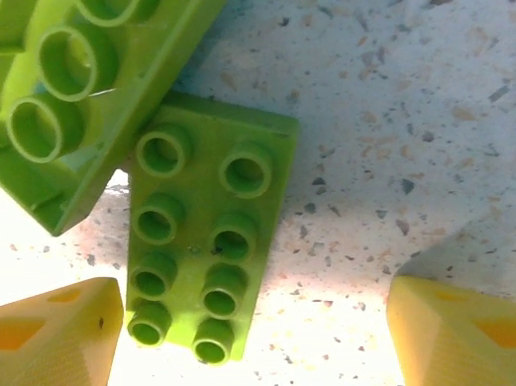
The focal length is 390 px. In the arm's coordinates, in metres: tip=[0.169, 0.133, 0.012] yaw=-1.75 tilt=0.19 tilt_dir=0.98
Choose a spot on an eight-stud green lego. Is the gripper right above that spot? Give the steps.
Eight-stud green lego: at (202, 239)
Going straight down, the gripper lands at: (253, 296)
Gap right in the image ≈ -0.010 m
Gap up in the image ≈ 0.018 m
Image right, in the arm's axes = (cos(yaw), sin(yaw)) = (cos(-1.75), sin(-1.75)) = (-0.178, -0.984)
Image up, in the arm's axes = (-sin(yaw), cos(yaw)) = (0.984, -0.178)
Move = gap right × image right + gap up × image up = -0.010 × (-0.178, -0.984) + 0.018 × (0.984, -0.178) = (0.019, 0.007) m
New position = tip + move = (0.169, 0.133) + (0.019, 0.007) = (0.188, 0.140) m
Distance to move = √(0.019² + 0.007²) = 0.02025 m
Lined up (within 0.02 m)? 0.02025 ≥ 0.02, so no
